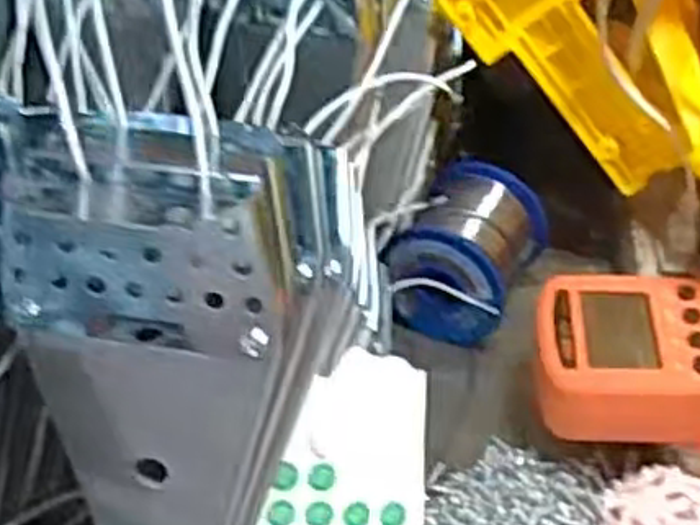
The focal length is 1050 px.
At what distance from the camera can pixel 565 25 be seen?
0.462 metres

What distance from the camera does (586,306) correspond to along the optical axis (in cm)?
42.5

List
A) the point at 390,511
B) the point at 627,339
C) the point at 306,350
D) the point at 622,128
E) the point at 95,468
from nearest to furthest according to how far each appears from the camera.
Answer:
the point at 95,468 < the point at 306,350 < the point at 390,511 < the point at 627,339 < the point at 622,128

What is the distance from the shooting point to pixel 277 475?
1.160 ft

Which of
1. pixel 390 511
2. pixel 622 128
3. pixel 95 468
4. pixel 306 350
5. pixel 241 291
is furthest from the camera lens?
pixel 622 128

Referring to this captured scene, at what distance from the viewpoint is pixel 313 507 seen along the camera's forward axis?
0.357 metres

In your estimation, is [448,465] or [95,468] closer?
[95,468]

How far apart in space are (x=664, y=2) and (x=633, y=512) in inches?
8.79

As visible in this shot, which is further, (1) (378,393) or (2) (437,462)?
(2) (437,462)

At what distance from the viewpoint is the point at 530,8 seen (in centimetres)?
46.0

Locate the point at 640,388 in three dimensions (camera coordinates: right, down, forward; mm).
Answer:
(110, 48, 394)

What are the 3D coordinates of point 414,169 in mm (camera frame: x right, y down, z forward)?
(30, -43, 487)

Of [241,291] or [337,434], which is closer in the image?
[241,291]

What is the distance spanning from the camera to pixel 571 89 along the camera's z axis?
476 mm

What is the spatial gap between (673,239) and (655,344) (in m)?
0.094

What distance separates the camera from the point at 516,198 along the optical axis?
0.503 m

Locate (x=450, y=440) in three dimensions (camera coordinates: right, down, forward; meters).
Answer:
(0.044, 0.077, 0.454)

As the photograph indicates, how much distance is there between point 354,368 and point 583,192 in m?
0.246

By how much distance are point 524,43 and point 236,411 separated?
25.6cm

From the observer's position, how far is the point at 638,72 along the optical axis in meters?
0.469

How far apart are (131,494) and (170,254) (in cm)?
8.1

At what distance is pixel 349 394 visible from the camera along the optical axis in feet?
1.186

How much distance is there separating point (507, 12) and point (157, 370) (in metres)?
0.266
